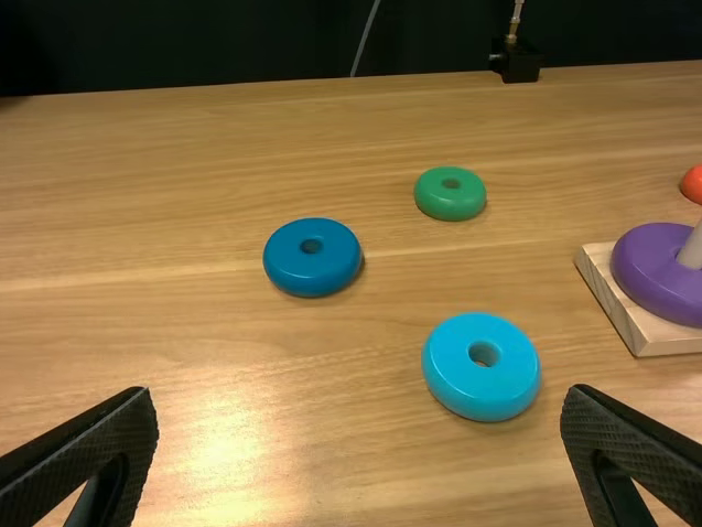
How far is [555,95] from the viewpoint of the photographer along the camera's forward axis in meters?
0.52

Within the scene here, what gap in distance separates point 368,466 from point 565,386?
0.382 ft

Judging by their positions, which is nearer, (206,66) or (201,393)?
(201,393)

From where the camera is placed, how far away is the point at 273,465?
20.6 centimetres

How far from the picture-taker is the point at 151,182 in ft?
1.29

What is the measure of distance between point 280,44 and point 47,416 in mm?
480

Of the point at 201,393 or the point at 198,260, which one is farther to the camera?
the point at 198,260

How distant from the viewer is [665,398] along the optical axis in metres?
0.23

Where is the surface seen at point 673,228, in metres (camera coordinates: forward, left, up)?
(0.268, -0.204, 0.022)

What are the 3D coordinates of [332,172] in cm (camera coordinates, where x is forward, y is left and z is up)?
(40.0, 1.7, 8.4)

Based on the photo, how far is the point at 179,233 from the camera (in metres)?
0.34

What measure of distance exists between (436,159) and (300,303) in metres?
0.22

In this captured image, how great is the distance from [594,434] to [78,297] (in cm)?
31.3

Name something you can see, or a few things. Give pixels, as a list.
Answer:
- light blue ring [466, 391]

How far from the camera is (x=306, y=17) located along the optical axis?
1.718ft

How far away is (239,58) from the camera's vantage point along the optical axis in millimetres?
546

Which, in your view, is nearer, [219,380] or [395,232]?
[219,380]

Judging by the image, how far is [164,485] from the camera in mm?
200
